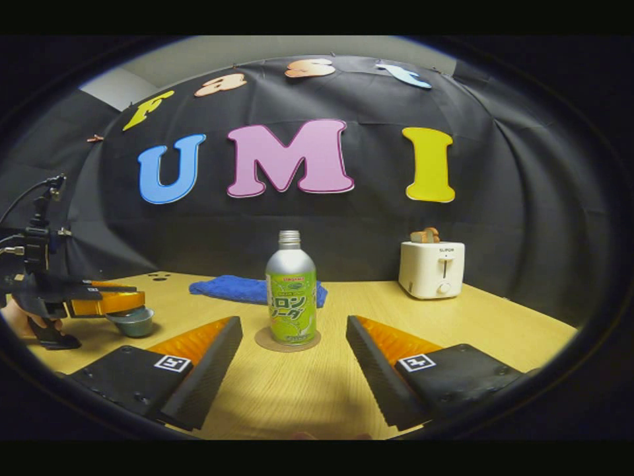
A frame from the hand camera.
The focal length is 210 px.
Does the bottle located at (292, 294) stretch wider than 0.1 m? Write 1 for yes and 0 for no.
0
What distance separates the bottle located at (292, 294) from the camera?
0.256 m
